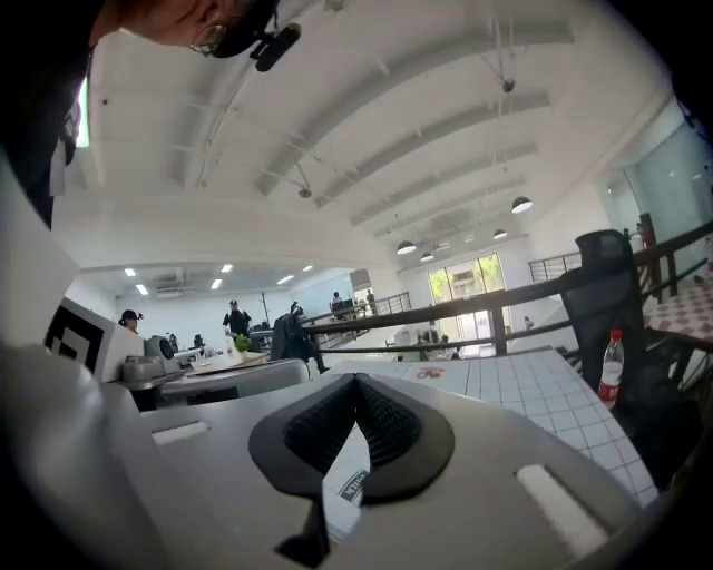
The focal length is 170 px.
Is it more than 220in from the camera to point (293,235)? no
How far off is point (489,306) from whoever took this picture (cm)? 72.5cm
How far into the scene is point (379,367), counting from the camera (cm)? 90.5cm
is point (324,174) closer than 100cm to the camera no
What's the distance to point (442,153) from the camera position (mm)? 2711mm
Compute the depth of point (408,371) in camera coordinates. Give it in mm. 781mm
